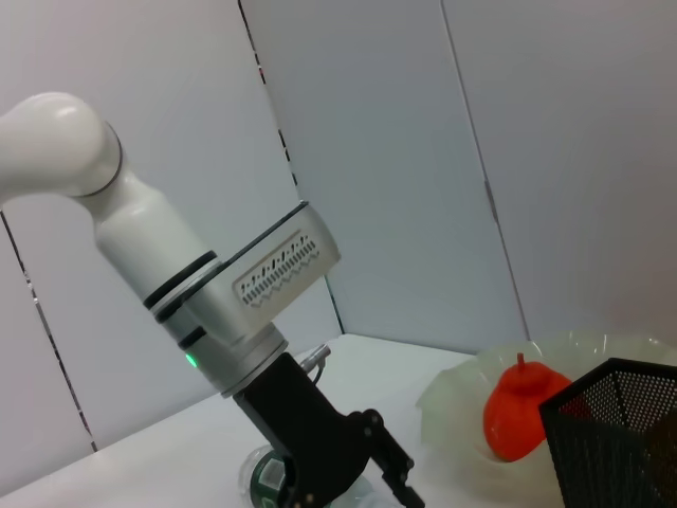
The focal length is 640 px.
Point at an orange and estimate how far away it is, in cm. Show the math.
Pixel: (519, 412)
Opposite edges: (496, 455), (545, 366)
Span in pixels = √((545 − 496)² + (455 − 366)²) = 102 px
True span ≈ 8.5 cm
Depth = focal length × true span ÷ span in pixels = 640 × 8.5 ÷ 102 = 53.3 cm
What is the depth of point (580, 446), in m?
0.360
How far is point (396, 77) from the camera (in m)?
0.729
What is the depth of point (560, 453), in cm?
37.6
